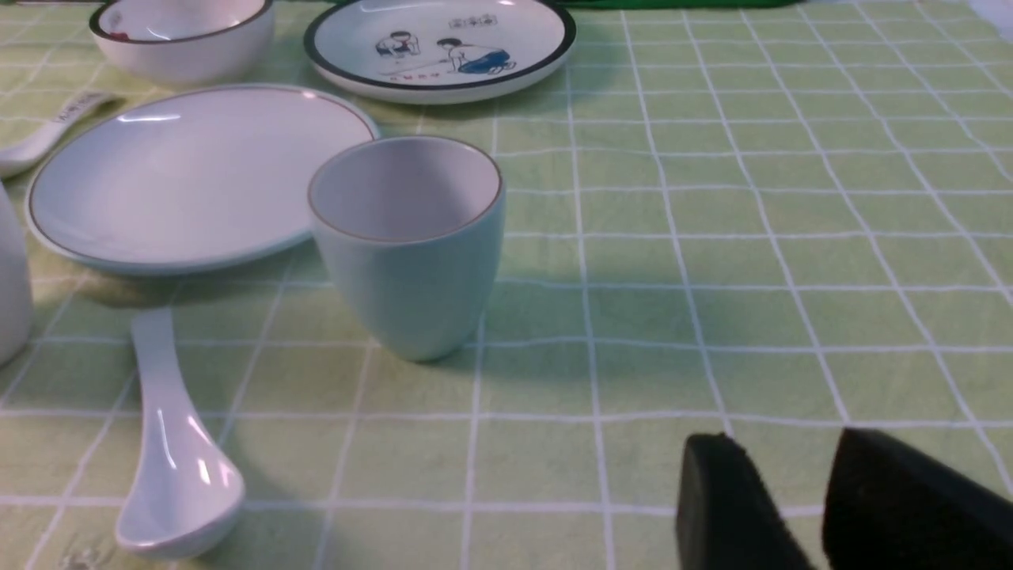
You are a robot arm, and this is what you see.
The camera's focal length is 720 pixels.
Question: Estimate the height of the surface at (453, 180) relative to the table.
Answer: 0.060 m

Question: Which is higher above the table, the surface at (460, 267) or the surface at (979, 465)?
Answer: the surface at (460, 267)

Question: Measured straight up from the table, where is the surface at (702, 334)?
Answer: 0.000 m

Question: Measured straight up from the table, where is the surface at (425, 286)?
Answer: 0.054 m

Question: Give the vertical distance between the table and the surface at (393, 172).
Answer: 0.063 m

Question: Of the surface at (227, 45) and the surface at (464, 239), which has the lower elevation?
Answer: the surface at (227, 45)

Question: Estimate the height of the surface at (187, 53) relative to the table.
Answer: 0.044 m

